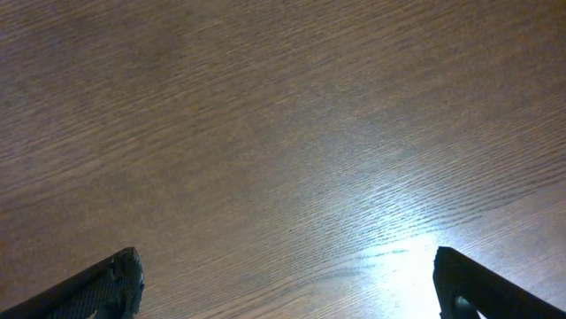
Input: depth of point (329, 149)
Report lengths in cm.
Output: 23 centimetres.
Input: what's the real distance point (118, 258) to point (424, 103)
Report lengths in cm.
Output: 24 centimetres.
Input: Which object lies further away from the lens, point (87, 28) or point (118, 258)?
Output: Point (87, 28).
Input: What is the distance between the camera and point (349, 198)? Report lengths in cm.
Output: 24 centimetres.
Input: In the actual world, point (329, 149) is how far from point (23, 162)? Report lengths in cm.
Output: 23 centimetres.
Input: Estimate the distance from the camera to point (23, 162). Report lengths in cm.
Output: 21 centimetres.
